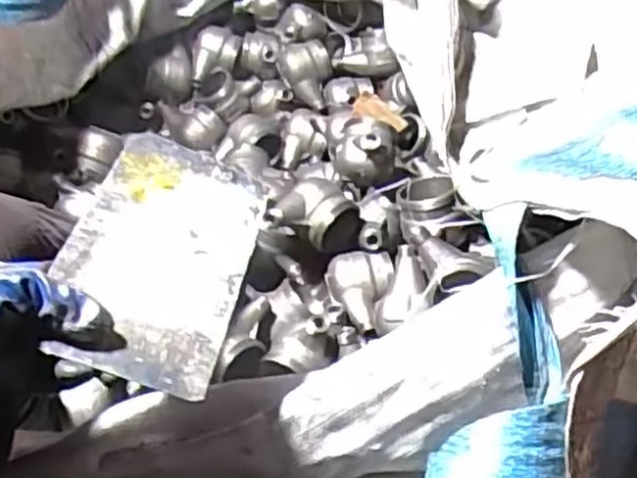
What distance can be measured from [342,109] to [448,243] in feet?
1.532

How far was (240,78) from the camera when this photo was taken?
4.396 ft

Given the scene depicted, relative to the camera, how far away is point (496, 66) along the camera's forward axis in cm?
90.4

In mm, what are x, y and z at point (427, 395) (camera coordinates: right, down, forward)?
(87, 124, 597)

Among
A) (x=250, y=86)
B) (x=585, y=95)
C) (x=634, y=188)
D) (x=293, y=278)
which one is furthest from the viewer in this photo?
(x=250, y=86)

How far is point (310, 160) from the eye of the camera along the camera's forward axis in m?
1.274

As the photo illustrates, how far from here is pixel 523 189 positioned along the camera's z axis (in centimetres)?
67.7

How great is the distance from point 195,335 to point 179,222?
0.319ft

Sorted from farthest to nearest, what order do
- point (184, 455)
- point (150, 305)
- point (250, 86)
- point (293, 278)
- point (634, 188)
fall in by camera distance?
point (250, 86)
point (293, 278)
point (634, 188)
point (184, 455)
point (150, 305)

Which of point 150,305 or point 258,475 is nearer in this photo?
point 150,305

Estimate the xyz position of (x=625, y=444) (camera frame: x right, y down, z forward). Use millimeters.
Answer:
(240, 160, 576)

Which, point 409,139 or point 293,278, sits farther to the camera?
point 409,139

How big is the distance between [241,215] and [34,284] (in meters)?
0.183

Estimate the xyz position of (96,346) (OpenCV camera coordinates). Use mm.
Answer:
(-132, 64, 469)

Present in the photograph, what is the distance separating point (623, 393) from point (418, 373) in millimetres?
157

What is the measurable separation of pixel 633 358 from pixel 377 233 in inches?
17.06

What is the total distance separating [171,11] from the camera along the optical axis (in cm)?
126.8

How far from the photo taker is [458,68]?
0.892 meters

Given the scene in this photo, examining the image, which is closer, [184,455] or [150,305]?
[150,305]

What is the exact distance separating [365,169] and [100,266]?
551 millimetres

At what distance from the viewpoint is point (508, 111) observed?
0.841 metres

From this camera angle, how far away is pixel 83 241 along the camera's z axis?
52.1 cm

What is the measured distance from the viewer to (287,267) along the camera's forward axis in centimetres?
101.4
